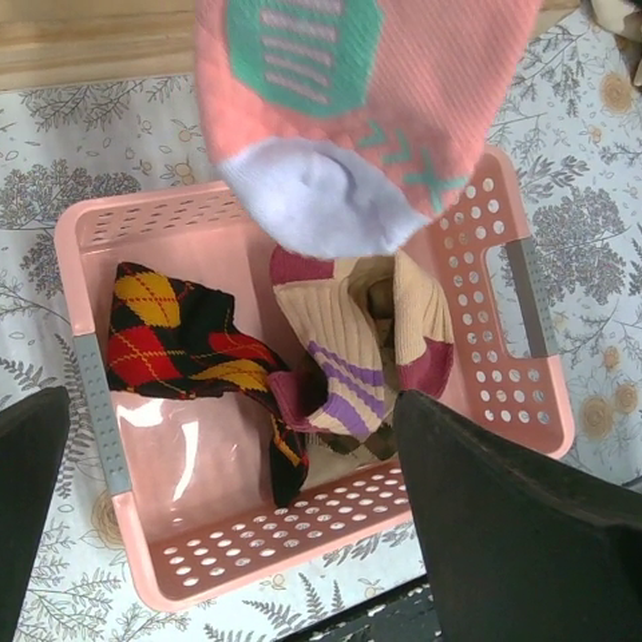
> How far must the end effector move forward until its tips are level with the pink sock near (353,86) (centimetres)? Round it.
7 cm
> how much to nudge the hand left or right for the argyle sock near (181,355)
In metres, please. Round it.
left by 0.03 m
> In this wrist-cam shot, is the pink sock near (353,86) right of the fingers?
yes
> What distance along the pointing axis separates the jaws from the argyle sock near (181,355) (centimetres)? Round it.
12 cm
